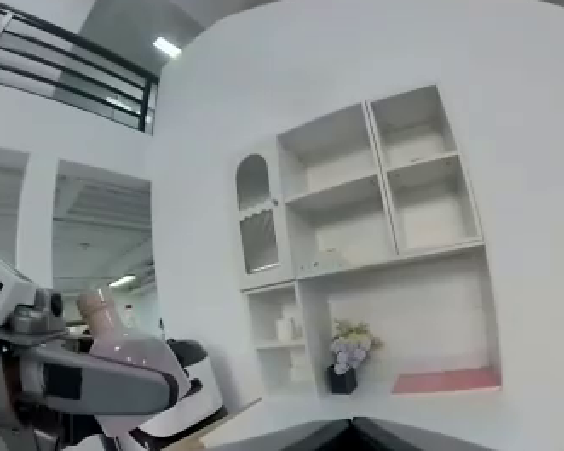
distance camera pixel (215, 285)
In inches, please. ~61.3in
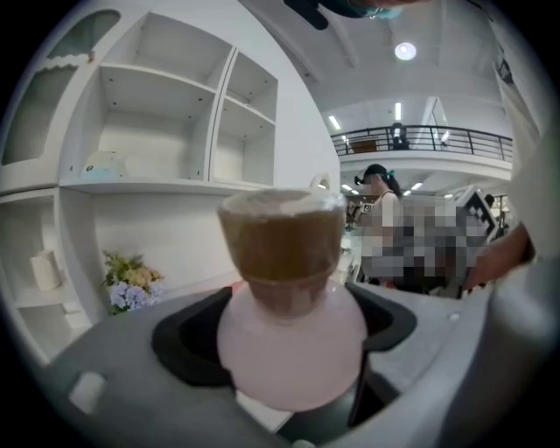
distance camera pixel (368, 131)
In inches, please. ~121.4in
